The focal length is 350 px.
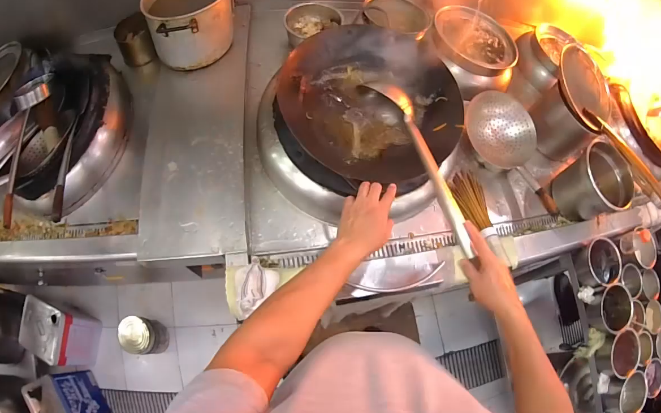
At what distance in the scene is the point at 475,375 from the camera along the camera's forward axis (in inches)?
59.20

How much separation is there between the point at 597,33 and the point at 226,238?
1.81 meters

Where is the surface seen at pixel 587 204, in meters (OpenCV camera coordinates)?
(0.741, 0.002, 0.808)

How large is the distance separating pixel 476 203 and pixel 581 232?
0.43 meters

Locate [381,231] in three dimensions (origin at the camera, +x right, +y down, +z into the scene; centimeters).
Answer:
(8.6, 4.2, 57.7)

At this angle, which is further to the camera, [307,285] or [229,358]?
[307,285]

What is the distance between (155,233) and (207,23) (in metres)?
0.56

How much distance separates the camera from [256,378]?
1.206 feet

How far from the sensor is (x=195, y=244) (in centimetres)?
76.5

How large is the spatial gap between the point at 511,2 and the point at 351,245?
63.69 inches

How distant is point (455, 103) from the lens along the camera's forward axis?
79.5 cm

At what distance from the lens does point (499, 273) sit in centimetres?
48.4

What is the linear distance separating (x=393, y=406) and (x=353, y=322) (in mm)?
1371

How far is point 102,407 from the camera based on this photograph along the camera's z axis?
1.22m

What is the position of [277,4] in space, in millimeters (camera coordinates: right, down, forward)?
(-214, -727, 1099)

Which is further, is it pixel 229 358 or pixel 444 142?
pixel 444 142

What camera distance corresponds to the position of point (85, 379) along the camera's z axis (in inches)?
48.15

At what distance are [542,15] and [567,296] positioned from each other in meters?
1.57

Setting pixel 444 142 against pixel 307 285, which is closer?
pixel 307 285

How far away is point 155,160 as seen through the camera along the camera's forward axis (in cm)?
83.2

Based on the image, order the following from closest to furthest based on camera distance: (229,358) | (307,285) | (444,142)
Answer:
(229,358) < (307,285) < (444,142)

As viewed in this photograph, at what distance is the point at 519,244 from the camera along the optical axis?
0.88m

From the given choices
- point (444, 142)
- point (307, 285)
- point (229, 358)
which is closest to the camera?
point (229, 358)
